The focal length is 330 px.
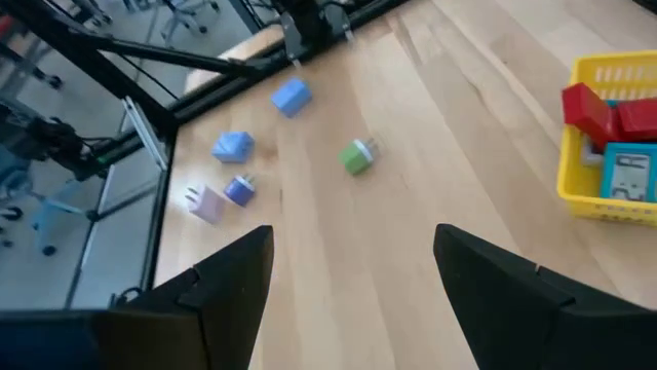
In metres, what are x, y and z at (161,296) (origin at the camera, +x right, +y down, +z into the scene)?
(-0.031, 0.021, 0.061)

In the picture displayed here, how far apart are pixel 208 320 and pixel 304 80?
0.564m

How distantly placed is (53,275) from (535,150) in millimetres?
2733

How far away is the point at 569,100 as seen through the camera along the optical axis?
10.90 inches

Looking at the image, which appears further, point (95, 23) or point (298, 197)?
point (95, 23)

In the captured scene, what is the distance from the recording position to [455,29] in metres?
0.484

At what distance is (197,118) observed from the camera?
68.6 cm

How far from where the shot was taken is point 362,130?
18.25 inches

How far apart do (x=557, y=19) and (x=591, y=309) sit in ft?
1.596

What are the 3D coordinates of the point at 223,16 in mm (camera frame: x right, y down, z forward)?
(-964, -1535, 3064)

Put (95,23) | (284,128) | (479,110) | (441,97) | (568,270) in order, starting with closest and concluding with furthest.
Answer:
1. (568,270)
2. (479,110)
3. (441,97)
4. (284,128)
5. (95,23)

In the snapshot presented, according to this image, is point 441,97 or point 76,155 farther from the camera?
point 76,155

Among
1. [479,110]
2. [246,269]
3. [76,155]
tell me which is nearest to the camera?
[246,269]

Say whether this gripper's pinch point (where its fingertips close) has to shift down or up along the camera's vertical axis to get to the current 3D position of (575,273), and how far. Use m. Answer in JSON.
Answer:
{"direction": "down", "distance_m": 0.057}

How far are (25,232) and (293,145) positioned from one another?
3205 millimetres

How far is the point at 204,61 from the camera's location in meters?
0.601

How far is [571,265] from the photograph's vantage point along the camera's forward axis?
0.278 m

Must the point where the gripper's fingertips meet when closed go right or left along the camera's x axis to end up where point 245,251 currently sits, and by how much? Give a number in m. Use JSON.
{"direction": "left", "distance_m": 0.031}

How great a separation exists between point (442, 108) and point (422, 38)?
0.496ft

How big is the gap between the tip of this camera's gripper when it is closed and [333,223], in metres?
0.299

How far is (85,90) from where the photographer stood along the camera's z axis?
3.701 metres

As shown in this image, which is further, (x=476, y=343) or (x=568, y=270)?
(x=568, y=270)

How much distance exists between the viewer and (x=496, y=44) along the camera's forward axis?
1.428ft

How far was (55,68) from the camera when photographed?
4.055m

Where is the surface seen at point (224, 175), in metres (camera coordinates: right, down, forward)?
(-0.171, -0.013, 0.550)

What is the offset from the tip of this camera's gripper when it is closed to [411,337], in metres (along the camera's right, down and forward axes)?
(0.066, 0.123, 0.195)

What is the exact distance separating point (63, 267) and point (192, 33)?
89.76 inches
